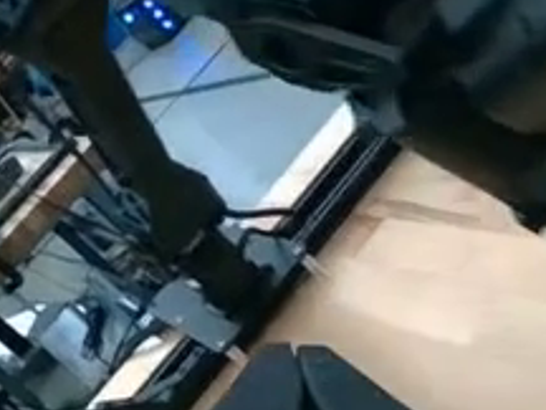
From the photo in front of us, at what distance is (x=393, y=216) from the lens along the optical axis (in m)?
0.731

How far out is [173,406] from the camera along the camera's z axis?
72.2cm

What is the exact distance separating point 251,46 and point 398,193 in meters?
0.443

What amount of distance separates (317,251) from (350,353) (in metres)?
0.165

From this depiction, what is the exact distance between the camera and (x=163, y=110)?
17.576 feet

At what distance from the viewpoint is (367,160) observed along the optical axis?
808 mm

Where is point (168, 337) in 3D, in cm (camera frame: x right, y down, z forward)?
(-10.9, 13.8, 84.1)

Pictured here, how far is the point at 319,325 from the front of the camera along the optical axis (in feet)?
2.233

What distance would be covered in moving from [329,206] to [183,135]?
402.2cm

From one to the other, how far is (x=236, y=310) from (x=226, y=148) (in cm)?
333.1

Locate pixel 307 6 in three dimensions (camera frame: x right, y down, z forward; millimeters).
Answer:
(12, -72, 302)

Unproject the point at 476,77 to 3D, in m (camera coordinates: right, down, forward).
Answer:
(0.067, -0.042, 0.277)

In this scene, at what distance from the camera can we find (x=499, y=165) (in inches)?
12.64

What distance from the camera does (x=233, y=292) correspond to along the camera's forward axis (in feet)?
2.429

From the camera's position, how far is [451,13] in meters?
0.281

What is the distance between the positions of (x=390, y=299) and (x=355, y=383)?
557 millimetres

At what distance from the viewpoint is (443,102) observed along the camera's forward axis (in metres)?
0.307
